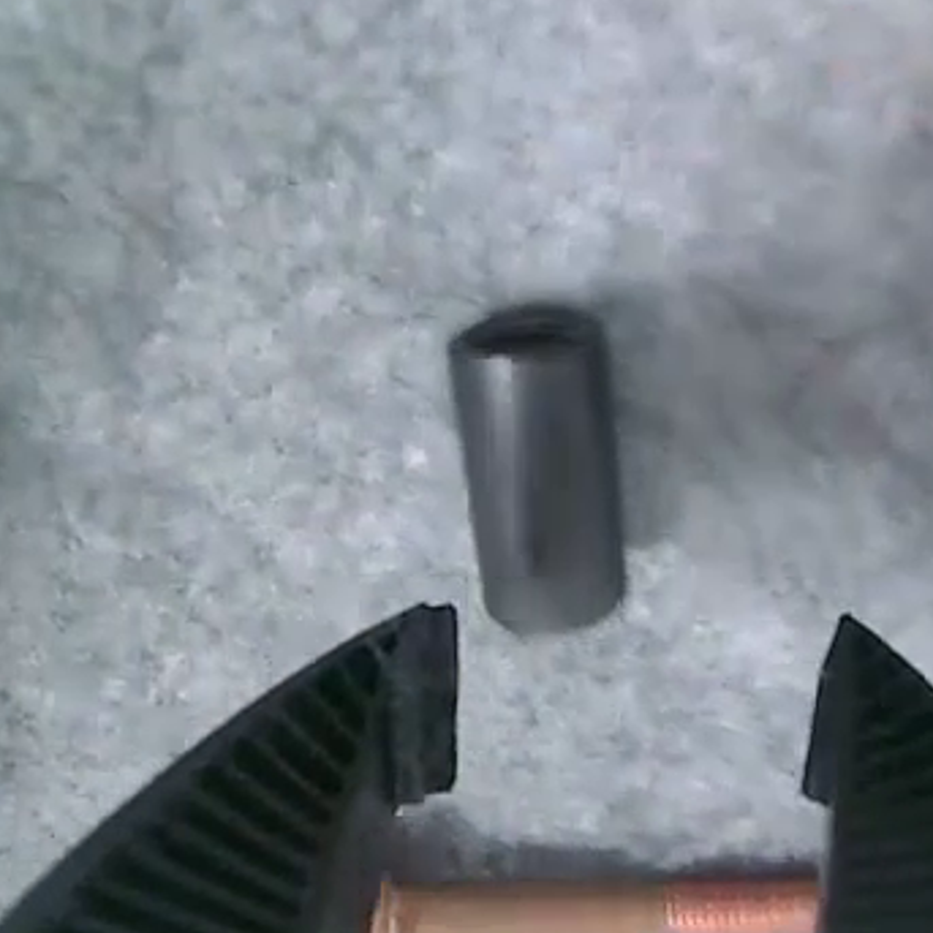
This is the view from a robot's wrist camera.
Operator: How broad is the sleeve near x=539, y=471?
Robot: I'd say 0.7 inches.
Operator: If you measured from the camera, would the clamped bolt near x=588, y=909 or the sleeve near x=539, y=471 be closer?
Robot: The sleeve sits closer.
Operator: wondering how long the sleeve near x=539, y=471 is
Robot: Around 1.5 inches long.
